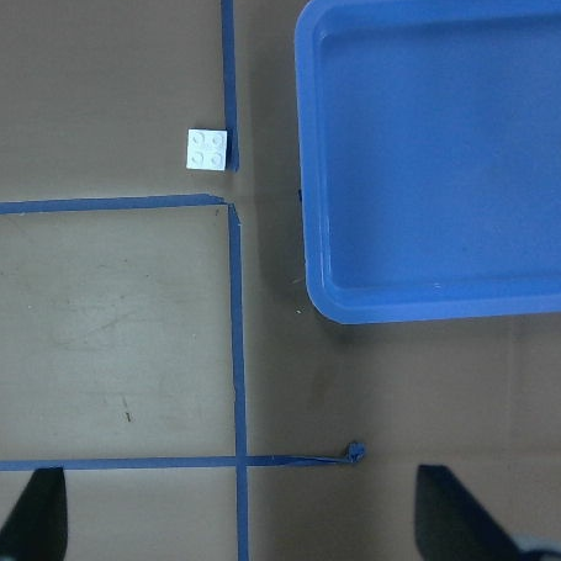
Move the jaws to point at the blue tray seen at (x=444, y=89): how far each way in millimeters? No need to be exact. Number only. Positive means right and down.
(+188, -169)
Does the TCP fall short of the blue tray after 400mm along its heading?
no
